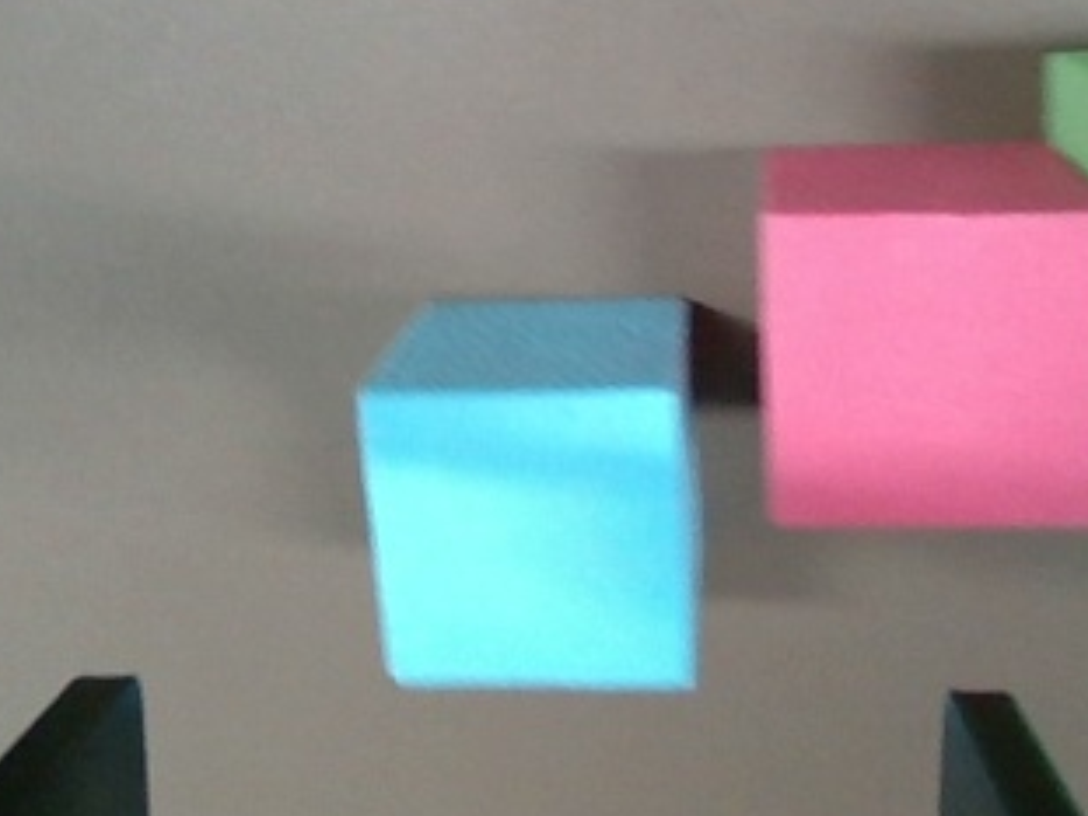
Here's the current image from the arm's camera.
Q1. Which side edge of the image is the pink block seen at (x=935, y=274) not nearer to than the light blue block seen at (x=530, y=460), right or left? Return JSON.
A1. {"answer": "left"}

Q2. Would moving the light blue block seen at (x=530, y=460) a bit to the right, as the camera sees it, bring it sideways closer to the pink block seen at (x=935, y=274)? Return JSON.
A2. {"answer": "yes"}

